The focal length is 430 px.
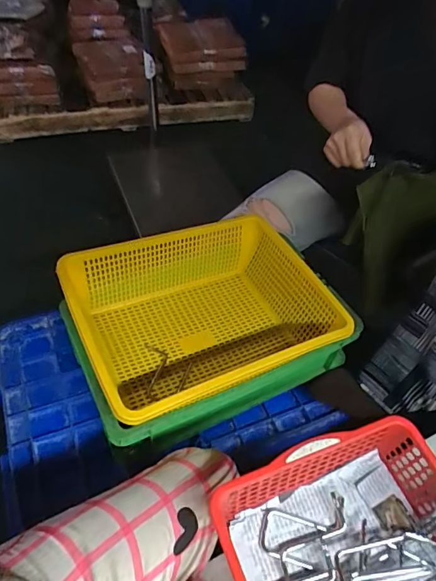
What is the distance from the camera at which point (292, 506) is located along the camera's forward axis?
0.52 metres

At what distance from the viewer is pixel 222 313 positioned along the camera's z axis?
31.97 inches

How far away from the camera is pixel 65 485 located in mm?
635

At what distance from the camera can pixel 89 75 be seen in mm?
1743

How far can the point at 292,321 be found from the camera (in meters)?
0.77

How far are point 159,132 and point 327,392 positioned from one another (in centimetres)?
147.2

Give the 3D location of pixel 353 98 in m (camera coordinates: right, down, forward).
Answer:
(0.290, -0.409, 0.923)

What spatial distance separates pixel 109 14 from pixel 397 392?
190.4 centimetres

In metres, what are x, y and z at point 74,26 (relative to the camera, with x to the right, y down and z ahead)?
(-0.627, -1.157, 1.895)

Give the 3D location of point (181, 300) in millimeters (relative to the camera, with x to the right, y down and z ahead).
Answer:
(-69, 18, 809)

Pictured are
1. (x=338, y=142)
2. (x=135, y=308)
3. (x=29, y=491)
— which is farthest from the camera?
(x=135, y=308)

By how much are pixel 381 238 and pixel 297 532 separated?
1.600 ft

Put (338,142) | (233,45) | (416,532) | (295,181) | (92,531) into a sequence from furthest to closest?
(233,45), (295,181), (338,142), (416,532), (92,531)

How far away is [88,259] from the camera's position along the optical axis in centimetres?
68.7

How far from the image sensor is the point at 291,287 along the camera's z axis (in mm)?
778

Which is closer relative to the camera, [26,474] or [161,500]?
[161,500]

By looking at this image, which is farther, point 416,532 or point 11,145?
point 11,145

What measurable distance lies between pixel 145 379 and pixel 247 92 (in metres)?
1.55

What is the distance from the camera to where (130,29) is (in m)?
1.92

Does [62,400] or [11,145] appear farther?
[11,145]

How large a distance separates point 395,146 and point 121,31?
66.15 inches

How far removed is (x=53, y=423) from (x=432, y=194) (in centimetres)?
70.7

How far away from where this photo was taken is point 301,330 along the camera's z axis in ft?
2.47
